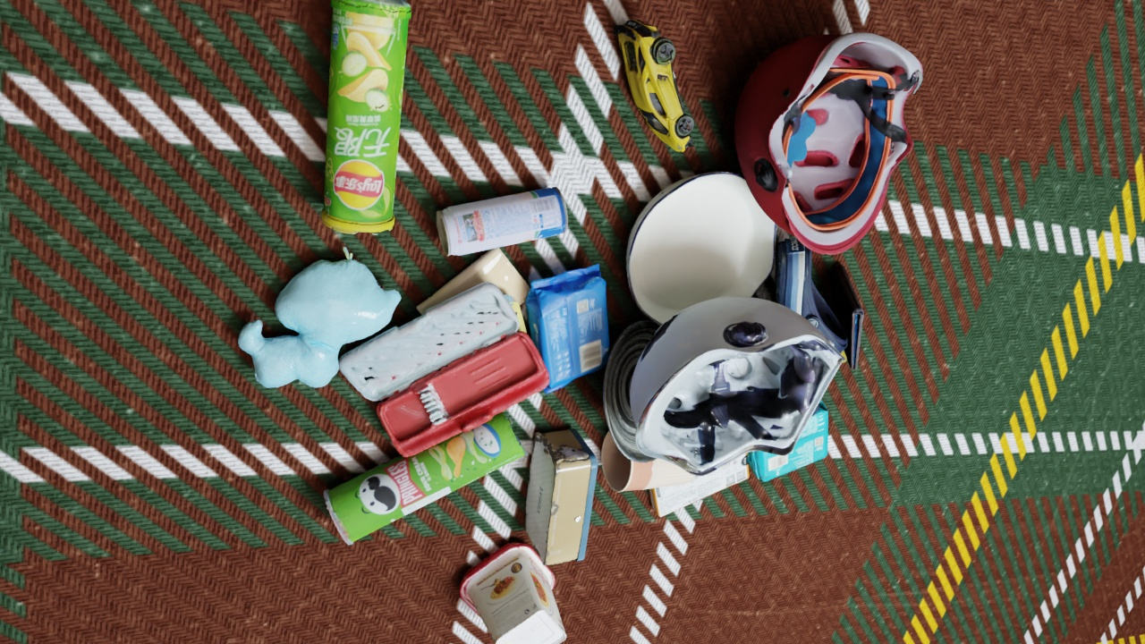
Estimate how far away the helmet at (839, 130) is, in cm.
93.0
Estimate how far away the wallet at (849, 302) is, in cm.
109.5
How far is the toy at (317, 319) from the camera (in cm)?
86.3
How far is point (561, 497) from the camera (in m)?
1.041
